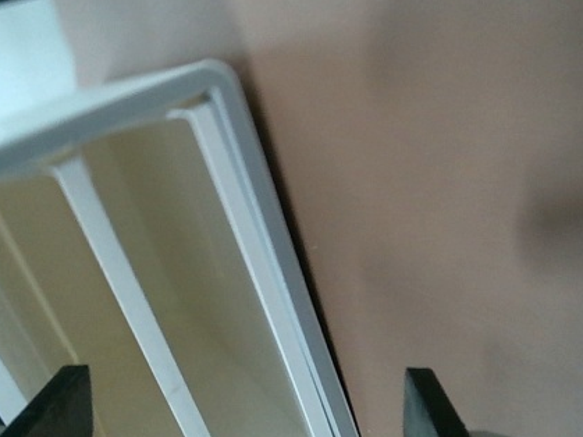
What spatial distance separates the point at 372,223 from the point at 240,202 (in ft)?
0.275

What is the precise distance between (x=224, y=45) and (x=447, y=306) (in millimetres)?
168

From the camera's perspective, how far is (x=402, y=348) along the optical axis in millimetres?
253

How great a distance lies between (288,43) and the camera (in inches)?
8.73

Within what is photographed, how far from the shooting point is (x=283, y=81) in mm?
238

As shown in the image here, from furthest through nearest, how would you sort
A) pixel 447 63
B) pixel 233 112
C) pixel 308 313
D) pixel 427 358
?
pixel 308 313 > pixel 233 112 > pixel 427 358 > pixel 447 63

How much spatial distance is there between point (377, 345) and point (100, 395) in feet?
0.640

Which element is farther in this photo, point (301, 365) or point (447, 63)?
point (301, 365)

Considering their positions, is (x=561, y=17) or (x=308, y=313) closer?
(x=561, y=17)

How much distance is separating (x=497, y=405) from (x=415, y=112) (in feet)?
0.387

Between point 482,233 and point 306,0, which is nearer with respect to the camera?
point 482,233

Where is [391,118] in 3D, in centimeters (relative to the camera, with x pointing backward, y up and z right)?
(-18.8, 3.5, 3.5)

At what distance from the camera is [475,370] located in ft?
0.697

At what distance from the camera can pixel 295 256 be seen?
30.2cm

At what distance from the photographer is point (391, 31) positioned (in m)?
0.169

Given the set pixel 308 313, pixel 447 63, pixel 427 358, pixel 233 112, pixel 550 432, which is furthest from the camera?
pixel 308 313

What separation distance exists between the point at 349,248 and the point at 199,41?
14.4cm

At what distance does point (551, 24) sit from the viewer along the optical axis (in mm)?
124

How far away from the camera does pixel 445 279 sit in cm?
20.3

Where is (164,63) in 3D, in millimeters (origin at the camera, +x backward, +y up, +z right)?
(-362, 106, -86)

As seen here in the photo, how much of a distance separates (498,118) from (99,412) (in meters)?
0.314

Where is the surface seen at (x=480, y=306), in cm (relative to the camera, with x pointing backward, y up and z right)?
(-19.3, -3.1, 6.7)

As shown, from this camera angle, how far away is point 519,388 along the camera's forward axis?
0.194m
